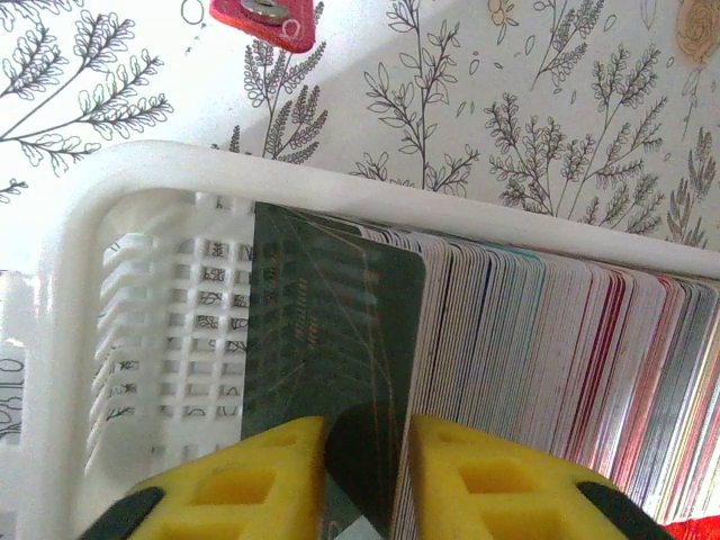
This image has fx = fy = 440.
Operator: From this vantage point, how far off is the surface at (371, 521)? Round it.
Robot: 9 centimeters
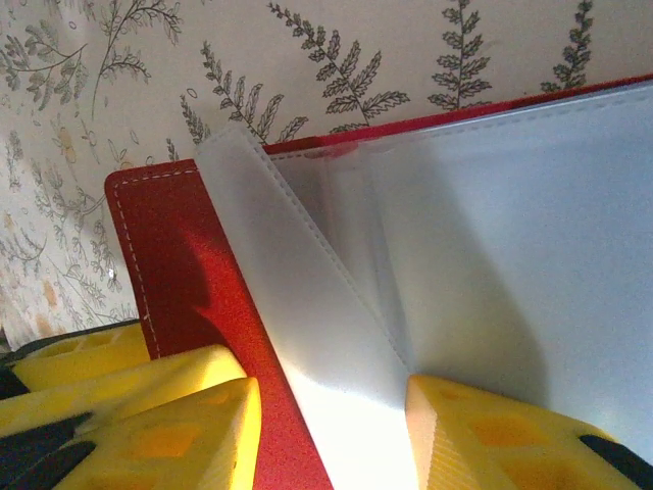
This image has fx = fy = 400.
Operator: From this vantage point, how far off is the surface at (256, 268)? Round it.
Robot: 10 centimeters
